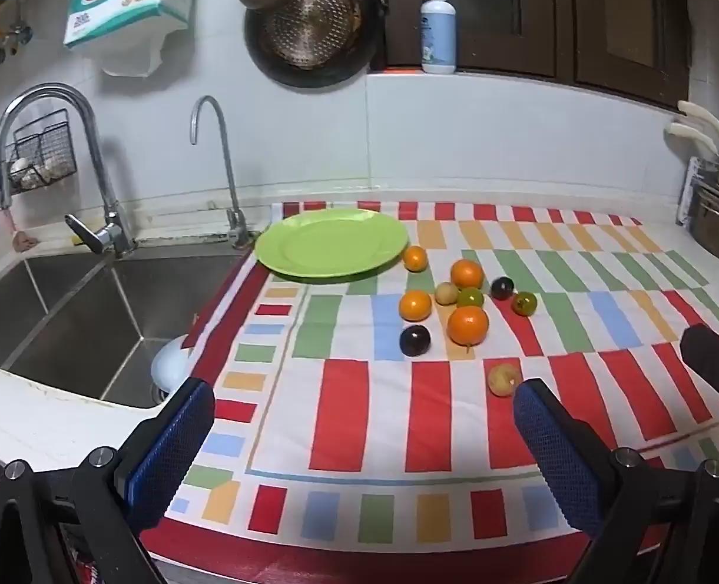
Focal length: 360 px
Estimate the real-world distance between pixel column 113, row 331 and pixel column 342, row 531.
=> 62.8 centimetres
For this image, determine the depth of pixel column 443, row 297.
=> 38.9 centimetres
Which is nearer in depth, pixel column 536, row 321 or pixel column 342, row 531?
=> pixel column 342, row 531
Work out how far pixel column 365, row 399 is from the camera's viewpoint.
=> 29.4 centimetres
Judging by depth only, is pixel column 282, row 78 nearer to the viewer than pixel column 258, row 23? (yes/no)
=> no
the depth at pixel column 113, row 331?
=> 59.8 centimetres
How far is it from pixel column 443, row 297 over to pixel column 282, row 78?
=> 43.0 centimetres
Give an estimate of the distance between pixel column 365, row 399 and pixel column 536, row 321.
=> 20.7 centimetres
